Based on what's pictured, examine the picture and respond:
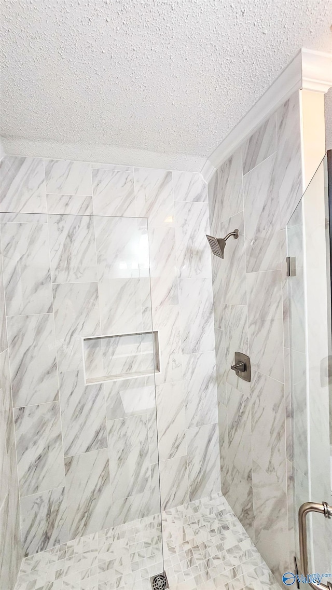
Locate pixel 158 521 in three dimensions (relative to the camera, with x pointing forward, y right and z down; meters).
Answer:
(1.18, -0.04, 1.09)

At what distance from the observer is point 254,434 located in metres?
1.34

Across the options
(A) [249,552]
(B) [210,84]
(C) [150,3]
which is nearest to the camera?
(C) [150,3]

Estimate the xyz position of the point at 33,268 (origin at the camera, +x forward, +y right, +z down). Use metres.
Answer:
(1.02, -0.55, -0.11)

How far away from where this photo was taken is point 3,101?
1.01m

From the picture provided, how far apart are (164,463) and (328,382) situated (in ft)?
4.47

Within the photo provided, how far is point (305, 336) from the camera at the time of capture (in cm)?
86

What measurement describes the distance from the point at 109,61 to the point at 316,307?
1.09 m

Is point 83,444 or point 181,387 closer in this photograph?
point 83,444

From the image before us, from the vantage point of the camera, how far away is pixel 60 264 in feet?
3.44

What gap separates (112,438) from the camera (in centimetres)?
113

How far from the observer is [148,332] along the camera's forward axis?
1204 millimetres

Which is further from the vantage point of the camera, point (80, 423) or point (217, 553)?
point (217, 553)

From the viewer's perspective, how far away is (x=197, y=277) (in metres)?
1.73

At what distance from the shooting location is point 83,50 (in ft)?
2.66

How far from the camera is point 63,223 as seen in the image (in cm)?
105

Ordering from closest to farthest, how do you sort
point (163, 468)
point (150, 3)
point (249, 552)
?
point (150, 3) < point (249, 552) < point (163, 468)

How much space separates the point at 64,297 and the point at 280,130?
3.83ft

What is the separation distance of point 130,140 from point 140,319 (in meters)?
0.96

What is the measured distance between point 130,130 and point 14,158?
2.29ft

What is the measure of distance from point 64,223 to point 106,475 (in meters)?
1.14

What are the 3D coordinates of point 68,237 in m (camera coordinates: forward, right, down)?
(1.05, -0.41, -0.25)

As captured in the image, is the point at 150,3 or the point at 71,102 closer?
the point at 150,3
